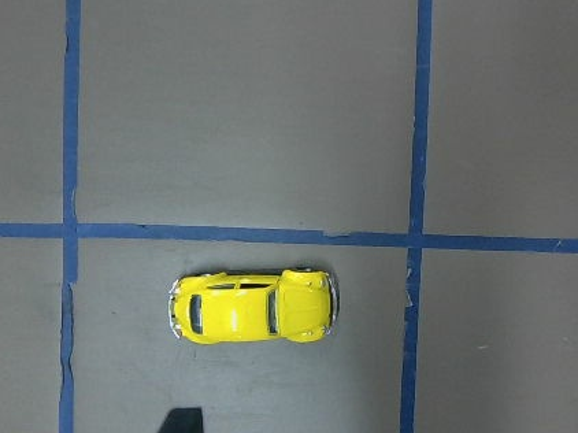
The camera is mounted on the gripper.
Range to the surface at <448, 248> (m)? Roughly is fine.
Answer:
0.44 m
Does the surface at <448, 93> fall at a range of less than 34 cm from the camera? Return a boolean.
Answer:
False
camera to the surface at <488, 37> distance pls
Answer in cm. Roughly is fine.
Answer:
42 cm
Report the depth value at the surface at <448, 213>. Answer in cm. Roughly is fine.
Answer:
44 cm
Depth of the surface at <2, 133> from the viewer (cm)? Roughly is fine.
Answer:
46 cm
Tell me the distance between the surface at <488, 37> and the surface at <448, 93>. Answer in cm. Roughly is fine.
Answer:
5 cm
